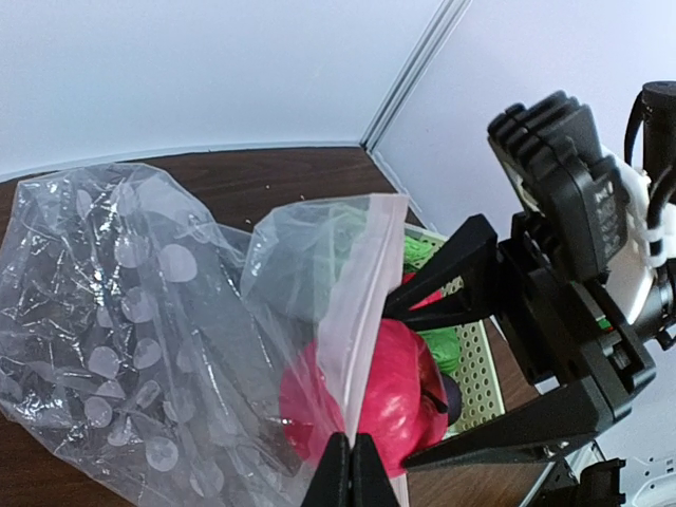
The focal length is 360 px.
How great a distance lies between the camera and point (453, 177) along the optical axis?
2.124 ft

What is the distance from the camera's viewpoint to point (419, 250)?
0.478 m

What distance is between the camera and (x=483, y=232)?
6.11 inches

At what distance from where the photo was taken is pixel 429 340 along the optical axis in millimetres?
397

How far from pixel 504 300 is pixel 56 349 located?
0.381 meters

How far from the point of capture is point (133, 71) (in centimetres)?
37.3

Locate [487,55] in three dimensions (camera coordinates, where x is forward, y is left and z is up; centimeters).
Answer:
(52.9, -25.2, 37.5)

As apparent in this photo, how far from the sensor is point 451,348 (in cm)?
39.9

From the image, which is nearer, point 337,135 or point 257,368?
point 257,368

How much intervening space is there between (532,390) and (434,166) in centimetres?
45.9

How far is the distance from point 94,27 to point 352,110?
1.642 feet

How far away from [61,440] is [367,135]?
765 mm

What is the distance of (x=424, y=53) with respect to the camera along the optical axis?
605mm

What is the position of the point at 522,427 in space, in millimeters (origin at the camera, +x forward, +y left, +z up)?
(104, -61, -57)

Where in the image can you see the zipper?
(367,285)

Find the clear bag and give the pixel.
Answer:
(116, 306)

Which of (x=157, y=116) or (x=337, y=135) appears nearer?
(x=157, y=116)

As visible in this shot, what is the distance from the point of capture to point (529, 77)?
1.591 ft
